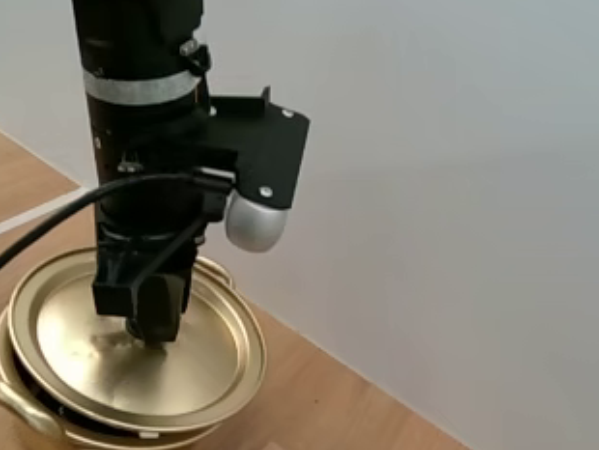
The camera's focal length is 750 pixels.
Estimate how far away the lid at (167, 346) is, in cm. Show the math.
Actual size ≈ 16.8 cm
Edges: (10, 323), (266, 361)
Size in the image = sqrt((266 - 10)^2 + (361 - 323)^2) = 259 px
Distance from the camera = focal length * actual size / size in the image = 750 * 16.8 / 259 = 48.6 cm
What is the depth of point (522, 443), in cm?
60.1
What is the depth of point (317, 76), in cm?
57.1
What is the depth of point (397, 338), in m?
0.628
